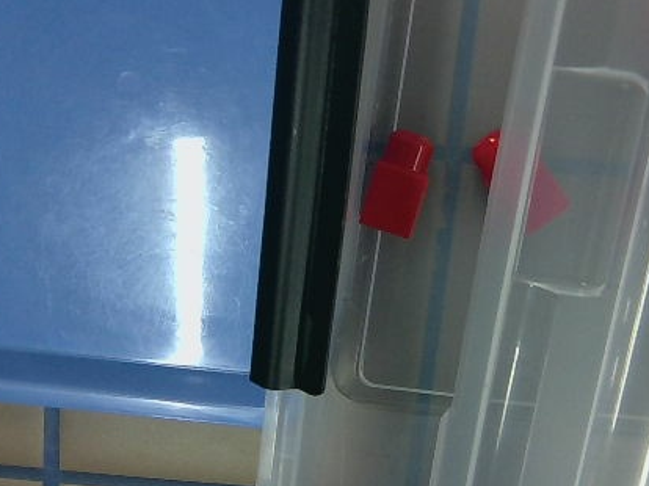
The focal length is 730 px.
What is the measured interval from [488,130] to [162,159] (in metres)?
0.194

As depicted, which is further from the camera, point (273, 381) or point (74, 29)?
point (74, 29)

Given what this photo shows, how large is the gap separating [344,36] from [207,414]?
26.9 cm

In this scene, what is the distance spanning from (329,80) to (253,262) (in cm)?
21.2

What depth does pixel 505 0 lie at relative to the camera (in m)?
0.418

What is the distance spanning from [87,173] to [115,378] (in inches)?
4.97

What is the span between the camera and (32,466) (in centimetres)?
47.9

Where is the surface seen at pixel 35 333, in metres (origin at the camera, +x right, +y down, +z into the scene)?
(-0.180, 0.056, 0.459)

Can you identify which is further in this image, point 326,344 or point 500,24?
point 500,24

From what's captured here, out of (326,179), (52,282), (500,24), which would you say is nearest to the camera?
(326,179)

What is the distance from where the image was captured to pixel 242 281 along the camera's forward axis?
451 millimetres

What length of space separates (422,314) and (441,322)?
13 mm

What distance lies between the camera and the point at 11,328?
459 mm

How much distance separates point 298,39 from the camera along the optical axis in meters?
0.251

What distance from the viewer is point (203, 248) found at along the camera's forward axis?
1.466 feet

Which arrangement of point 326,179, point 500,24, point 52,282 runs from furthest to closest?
1. point 52,282
2. point 500,24
3. point 326,179

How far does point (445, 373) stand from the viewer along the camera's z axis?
460 millimetres

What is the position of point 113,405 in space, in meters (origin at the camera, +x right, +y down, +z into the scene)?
(-0.127, 0.098, 0.443)

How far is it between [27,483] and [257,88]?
0.978ft

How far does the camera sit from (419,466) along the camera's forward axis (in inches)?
18.56

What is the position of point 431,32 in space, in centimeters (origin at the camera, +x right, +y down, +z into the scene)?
(6.2, -12.2, 42.2)

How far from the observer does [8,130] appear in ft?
1.433

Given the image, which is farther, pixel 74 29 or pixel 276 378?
pixel 74 29
